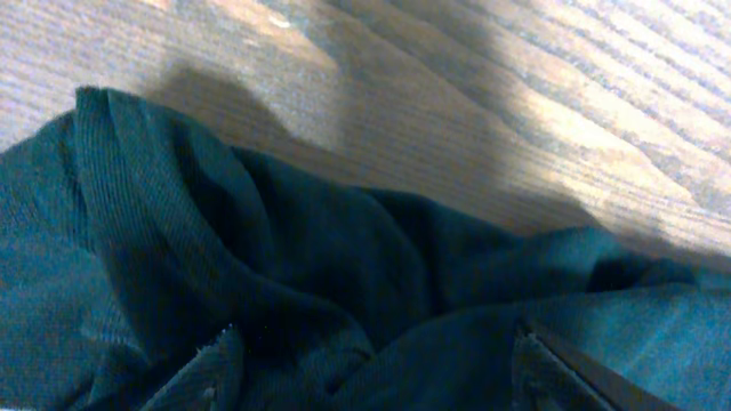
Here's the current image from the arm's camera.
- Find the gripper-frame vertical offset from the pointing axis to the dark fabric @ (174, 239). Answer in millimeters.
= up by 24
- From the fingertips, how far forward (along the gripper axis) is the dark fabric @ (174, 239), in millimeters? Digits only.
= 9
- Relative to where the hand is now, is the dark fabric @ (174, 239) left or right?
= left
